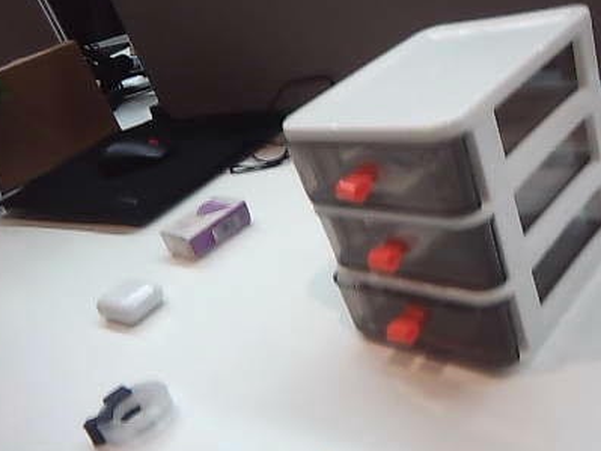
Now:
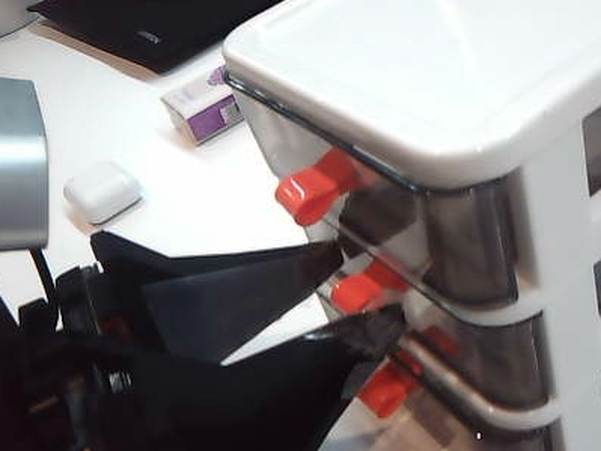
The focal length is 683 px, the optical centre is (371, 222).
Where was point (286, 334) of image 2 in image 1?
[315, 342]
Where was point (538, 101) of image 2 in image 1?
[472, 102]
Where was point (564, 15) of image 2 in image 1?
[470, 77]
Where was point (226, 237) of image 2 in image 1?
[244, 305]
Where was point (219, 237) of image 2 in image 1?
[238, 307]
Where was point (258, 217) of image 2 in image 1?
[265, 289]
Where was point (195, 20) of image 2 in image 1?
[162, 184]
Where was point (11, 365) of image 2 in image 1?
moved
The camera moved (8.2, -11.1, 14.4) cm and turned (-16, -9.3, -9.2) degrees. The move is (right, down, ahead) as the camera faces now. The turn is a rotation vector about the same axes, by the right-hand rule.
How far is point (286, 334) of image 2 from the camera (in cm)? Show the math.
In image 1: (315, 342)
Lens distortion: small
Corrected for the turn = (315, 342) rotated by (16, 9.3, 9.2) degrees = (423, 149)
Shift in y = 149 - 334 = -185 px
Pixels from centre = 149 - 222 = -73 px
Depth = (focal length × move down - pixels from centre × move ahead) / shift = (683 × (-11.1) - (-73) × 14.4) / (-185) = (-7581.3 - (-1051.2)) / (-185) = -6530.1 / (-185) = 35.3 cm
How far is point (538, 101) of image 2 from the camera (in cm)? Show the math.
In image 1: (472, 102)
Lens distortion: small
Corrected for the turn = (472, 102) rotated by (16, 9.3, 9.2) degrees = (642, -90)
Shift in y = -90 - 101 = -191 px
Pixels from centre = -90 - 222 = -312 px
Depth = (focal length × move down - pixels from centre × move ahead) / shift = (683 × (-11.1) - (-312) × 14.4) / (-191) = (-7581.3 - (-4492.8)) / (-191) = -3088.5 / (-191) = 16.2 cm
